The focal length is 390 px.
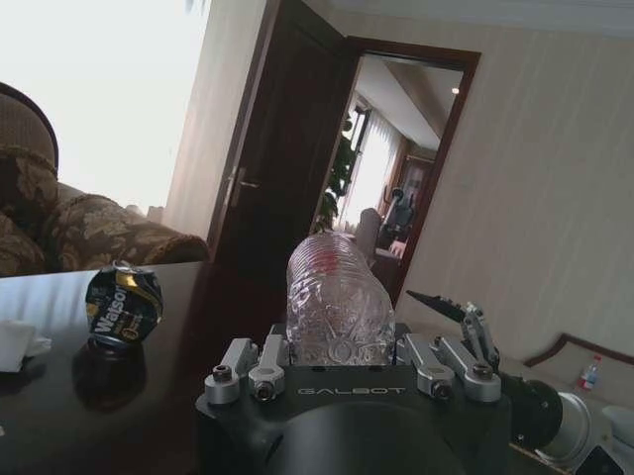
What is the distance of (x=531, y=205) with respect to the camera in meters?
2.19

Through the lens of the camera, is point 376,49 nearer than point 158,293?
No

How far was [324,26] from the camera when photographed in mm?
2370

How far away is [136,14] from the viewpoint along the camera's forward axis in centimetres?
244.2

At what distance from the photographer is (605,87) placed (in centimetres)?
202.3

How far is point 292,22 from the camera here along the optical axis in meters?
2.17

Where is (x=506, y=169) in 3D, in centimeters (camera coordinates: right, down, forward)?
(109.7, -41.9, 224.9)

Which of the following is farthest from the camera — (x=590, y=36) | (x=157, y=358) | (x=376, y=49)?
(x=376, y=49)

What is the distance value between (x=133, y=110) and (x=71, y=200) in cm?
133.4

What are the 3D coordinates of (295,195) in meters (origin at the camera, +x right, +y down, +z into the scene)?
(-0.154, -0.320, 2.696)

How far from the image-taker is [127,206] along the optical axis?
2.80m

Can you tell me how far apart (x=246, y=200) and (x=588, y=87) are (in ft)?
6.53

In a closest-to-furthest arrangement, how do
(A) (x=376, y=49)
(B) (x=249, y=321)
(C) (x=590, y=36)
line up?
(B) (x=249, y=321) < (C) (x=590, y=36) < (A) (x=376, y=49)

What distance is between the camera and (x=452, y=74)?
8.347 ft

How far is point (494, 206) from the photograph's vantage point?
2284 millimetres

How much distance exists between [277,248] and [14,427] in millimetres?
2402

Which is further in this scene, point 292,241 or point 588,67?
point 292,241

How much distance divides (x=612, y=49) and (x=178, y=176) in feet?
8.31

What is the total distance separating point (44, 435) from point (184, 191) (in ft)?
7.39

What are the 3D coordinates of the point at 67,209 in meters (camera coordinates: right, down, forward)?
(-0.976, -0.126, 1.506)

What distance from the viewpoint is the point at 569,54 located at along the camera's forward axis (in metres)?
2.09

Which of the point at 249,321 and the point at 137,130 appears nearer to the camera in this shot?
the point at 249,321

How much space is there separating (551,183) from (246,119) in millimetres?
1742
